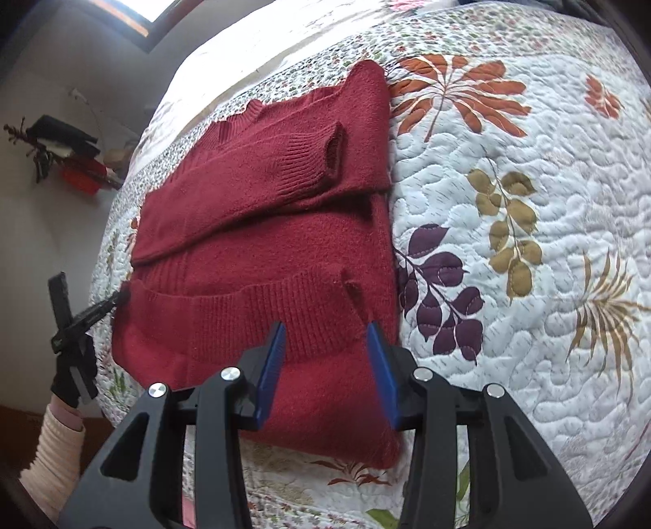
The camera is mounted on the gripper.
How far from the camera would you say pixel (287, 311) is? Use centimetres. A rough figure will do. 20 centimetres.
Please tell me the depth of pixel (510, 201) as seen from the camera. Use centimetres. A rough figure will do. 14 centimetres.
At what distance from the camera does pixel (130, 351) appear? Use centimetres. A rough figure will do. 29 centimetres.
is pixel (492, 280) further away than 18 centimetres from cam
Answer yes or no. No.
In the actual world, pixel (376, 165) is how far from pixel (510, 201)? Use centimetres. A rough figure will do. 11 centimetres.
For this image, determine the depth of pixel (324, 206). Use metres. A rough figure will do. 0.22 metres.
